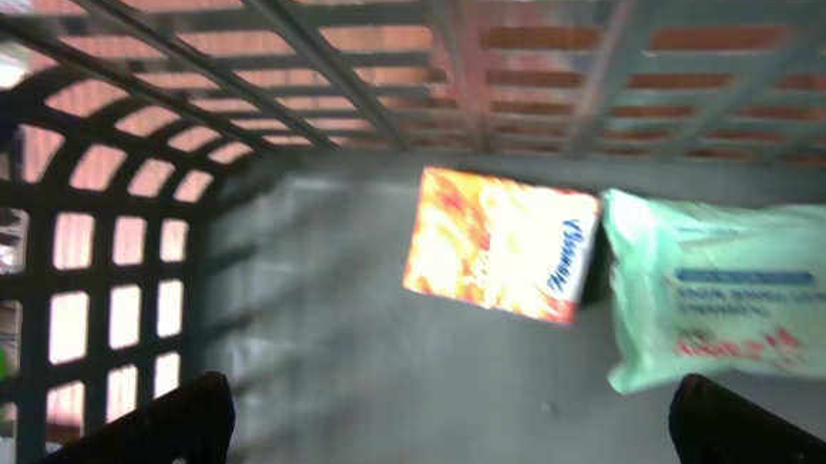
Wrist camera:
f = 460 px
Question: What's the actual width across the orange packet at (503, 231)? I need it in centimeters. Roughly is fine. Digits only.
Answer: 7

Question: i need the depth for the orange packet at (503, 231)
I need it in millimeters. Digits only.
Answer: 189

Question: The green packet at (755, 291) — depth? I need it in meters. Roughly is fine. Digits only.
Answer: 0.17

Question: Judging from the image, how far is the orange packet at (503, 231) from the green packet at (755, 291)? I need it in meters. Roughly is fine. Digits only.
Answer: 0.10

